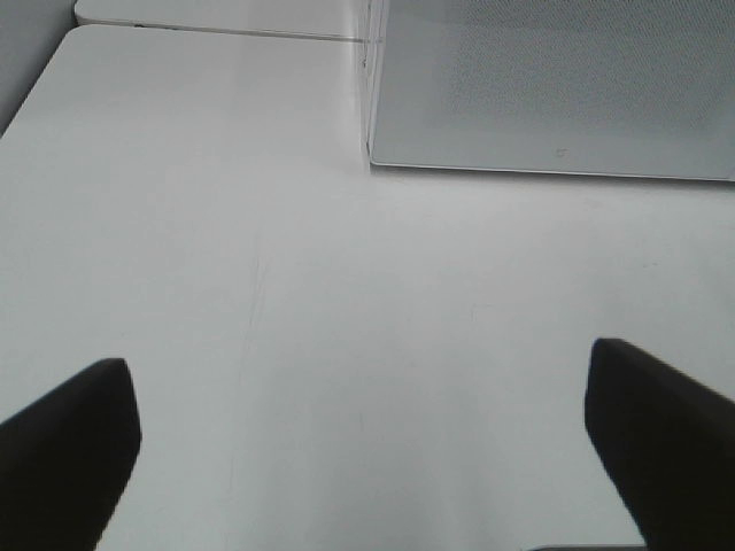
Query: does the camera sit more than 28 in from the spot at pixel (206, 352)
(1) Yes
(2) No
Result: 2
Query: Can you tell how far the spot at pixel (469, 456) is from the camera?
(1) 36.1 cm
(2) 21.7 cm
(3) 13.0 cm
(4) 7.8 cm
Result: 1
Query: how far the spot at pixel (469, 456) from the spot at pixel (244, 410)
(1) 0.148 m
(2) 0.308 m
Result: 1
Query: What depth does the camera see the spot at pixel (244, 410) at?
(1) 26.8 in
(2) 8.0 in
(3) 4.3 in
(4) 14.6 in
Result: 4
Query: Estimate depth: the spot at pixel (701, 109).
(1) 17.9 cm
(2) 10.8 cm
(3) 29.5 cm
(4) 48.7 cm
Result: 4
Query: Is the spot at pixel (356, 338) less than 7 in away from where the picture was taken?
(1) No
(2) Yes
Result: 1
